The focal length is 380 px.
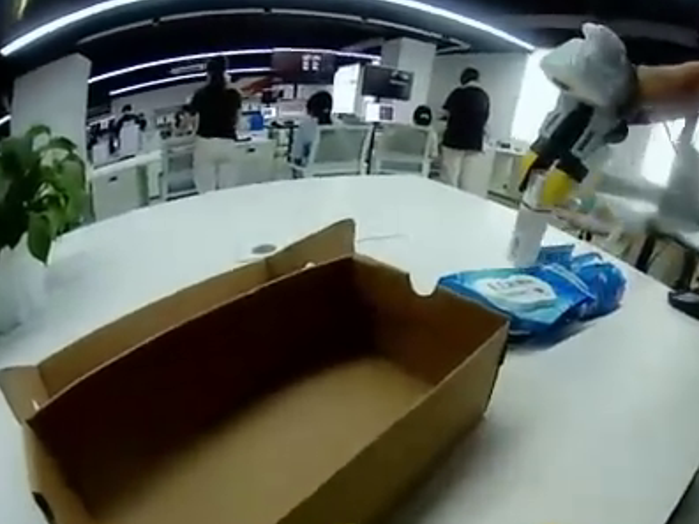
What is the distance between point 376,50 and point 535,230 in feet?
20.595

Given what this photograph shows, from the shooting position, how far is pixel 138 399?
216mm

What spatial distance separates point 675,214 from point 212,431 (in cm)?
103.2

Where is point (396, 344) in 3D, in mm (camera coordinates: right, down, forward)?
(40, 71, 312)

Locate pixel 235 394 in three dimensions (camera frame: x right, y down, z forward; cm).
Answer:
(-9.5, 9.8, 27.4)

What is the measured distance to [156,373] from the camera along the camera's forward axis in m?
0.223

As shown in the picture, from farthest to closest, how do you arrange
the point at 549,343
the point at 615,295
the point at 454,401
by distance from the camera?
the point at 615,295
the point at 549,343
the point at 454,401

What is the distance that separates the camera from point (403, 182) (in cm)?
115.4

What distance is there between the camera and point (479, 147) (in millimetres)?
3227

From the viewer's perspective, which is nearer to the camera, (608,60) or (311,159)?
(608,60)

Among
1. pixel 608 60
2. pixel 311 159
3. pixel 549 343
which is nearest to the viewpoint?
pixel 608 60

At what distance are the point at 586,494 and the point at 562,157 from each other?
312 millimetres

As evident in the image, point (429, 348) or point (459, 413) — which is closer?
point (459, 413)

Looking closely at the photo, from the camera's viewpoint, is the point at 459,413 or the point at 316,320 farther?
the point at 316,320

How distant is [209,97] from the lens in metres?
2.383

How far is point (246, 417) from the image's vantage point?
10.36 inches

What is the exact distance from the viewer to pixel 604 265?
438 millimetres

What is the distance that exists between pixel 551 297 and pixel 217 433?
1.221 feet

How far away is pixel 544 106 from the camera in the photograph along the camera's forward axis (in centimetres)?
391.2

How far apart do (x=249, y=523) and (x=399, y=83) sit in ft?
12.212

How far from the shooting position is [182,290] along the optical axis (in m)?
0.384

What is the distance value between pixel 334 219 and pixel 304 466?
56.2 centimetres

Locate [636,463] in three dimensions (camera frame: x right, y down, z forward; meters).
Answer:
(0.224, 0.151, 0.196)
